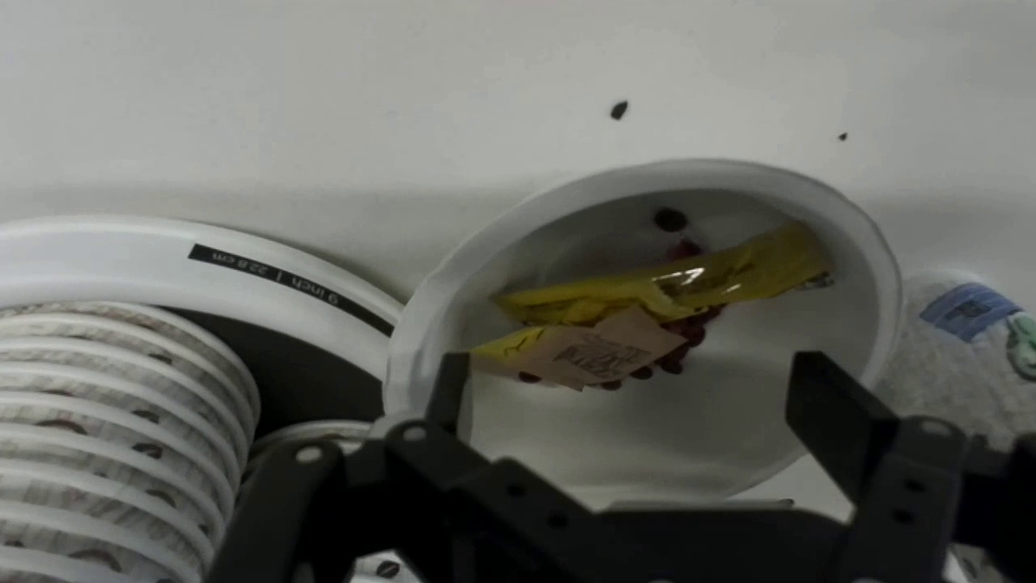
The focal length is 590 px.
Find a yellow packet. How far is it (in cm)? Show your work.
Position in the image: (749, 272)
Opposite edges: (525, 323), (821, 249)
Span in the image = √((821 - 525)² + (323 - 249)²) = 305 px
Actual span ≈ 9.4 cm
Depth = focal length × actual span / span in the image = 590 × 9.4 / 305 = 18.2 cm
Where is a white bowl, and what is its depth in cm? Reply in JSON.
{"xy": [681, 438], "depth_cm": 23.7}
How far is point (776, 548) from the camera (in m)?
0.087
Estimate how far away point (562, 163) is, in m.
0.189
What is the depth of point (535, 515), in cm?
8.5
